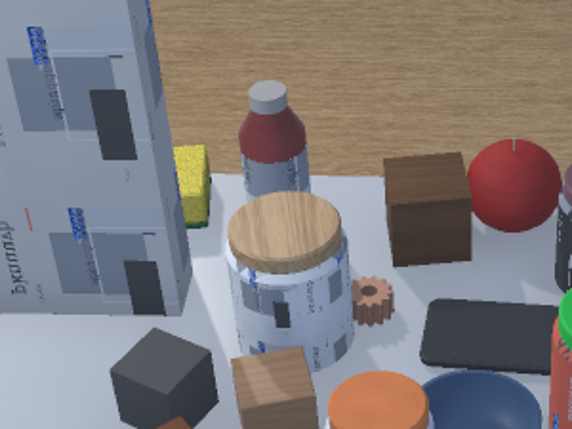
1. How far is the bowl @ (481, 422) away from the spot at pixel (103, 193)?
about 320 mm
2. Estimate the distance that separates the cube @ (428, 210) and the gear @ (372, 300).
about 86 mm
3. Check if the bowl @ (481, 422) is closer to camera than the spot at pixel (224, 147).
yes
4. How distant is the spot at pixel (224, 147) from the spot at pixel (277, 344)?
about 1574 mm
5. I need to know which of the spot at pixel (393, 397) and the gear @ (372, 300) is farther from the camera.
the gear @ (372, 300)
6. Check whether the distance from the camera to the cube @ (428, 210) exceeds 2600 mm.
no
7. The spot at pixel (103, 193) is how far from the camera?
about 1049 mm
